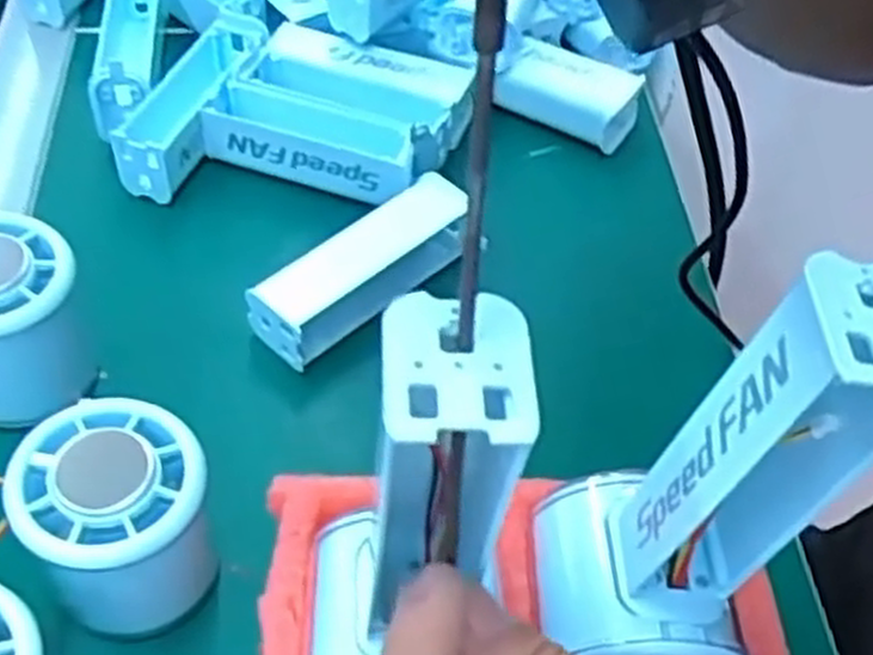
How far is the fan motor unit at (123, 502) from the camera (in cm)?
29.0
